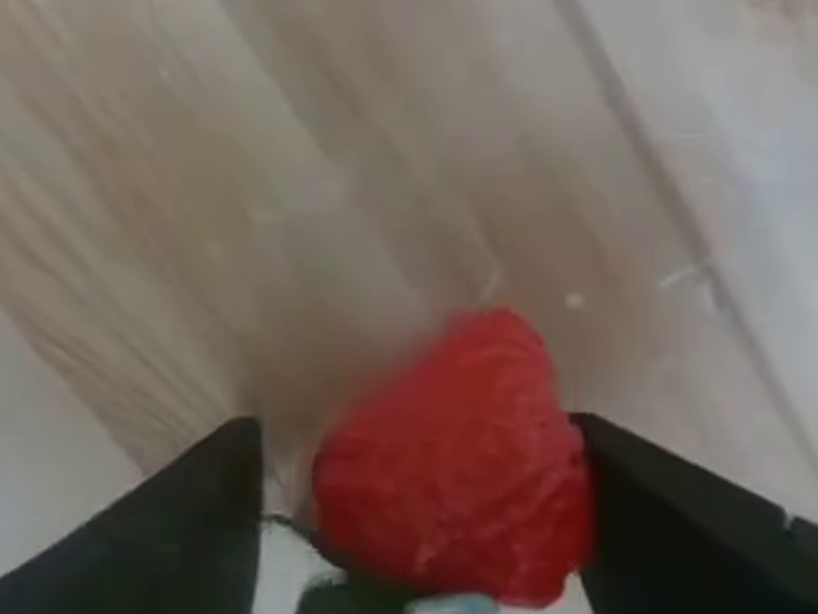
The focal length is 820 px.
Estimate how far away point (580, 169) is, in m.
0.103
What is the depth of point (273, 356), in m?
0.107
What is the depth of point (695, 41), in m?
0.100
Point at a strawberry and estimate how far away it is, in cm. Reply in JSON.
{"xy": [451, 471], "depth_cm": 9.1}
